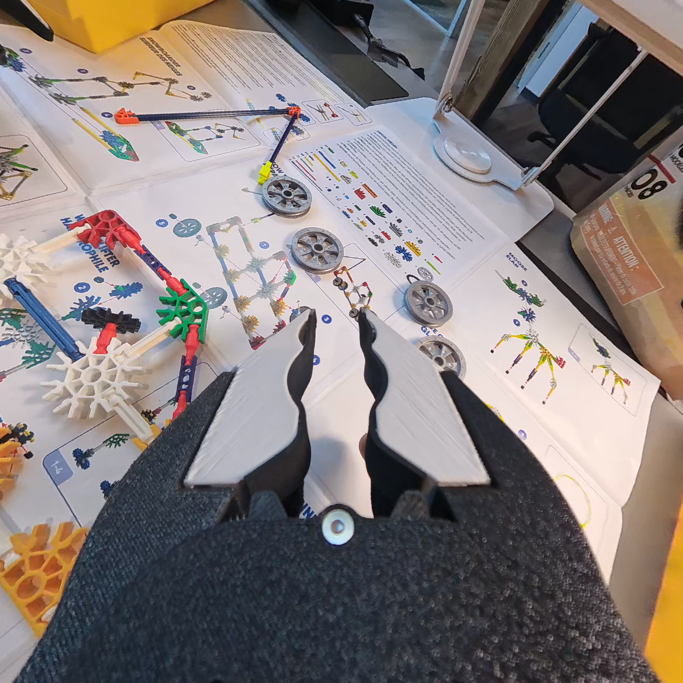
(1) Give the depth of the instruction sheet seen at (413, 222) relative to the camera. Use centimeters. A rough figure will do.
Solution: Looks like 26 centimeters.
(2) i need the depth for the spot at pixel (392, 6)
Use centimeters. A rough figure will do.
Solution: Close to 280 centimeters.
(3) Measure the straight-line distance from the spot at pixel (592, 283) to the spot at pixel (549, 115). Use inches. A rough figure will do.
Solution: Best guess: 66 inches.
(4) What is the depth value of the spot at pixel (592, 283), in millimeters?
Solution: It's about 308 millimeters away.
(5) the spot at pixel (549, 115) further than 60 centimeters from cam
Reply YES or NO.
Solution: YES
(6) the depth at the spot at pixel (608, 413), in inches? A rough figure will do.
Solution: Roughly 9 inches.
